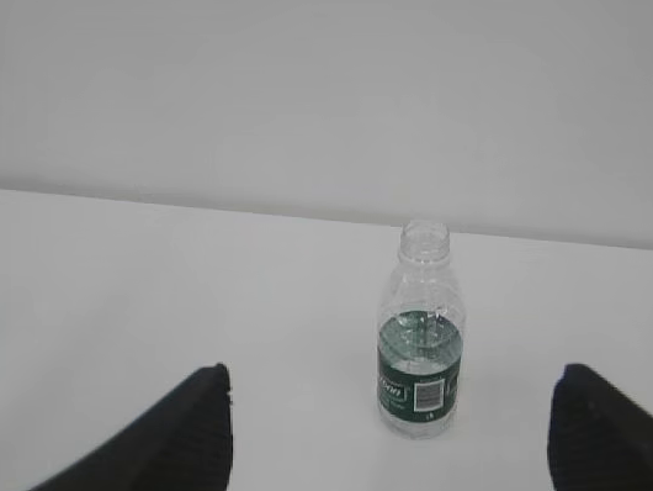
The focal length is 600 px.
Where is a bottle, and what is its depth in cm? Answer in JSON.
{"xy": [421, 307], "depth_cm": 37.6}
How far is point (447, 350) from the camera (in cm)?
38.8
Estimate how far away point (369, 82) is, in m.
0.553
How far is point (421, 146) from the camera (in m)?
0.587
